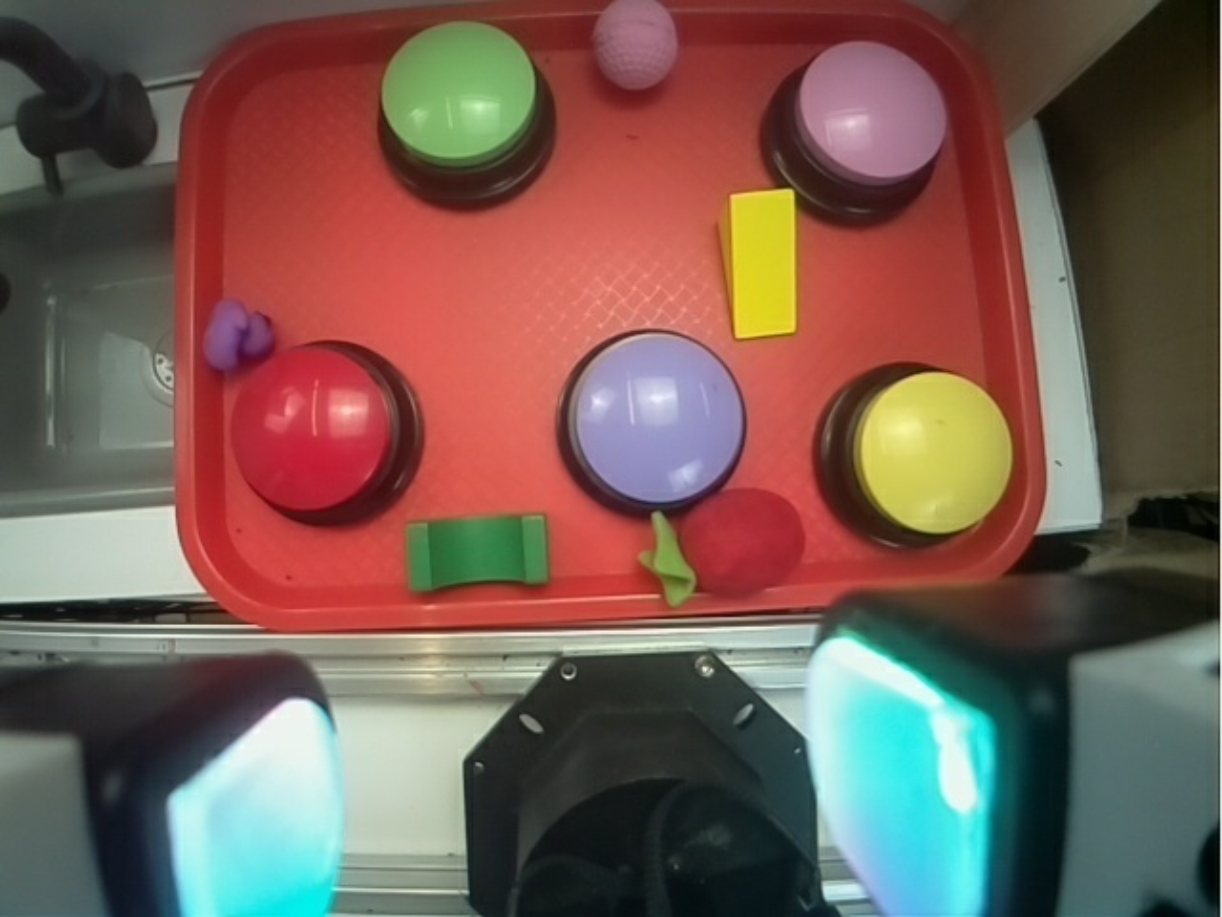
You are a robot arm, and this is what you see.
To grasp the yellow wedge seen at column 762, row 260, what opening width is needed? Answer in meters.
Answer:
0.033 meters
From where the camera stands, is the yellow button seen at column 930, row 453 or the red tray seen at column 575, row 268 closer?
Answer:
the yellow button
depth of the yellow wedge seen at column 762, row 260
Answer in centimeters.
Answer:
29.2 centimeters
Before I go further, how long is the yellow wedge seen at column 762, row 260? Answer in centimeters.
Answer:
6.6 centimeters
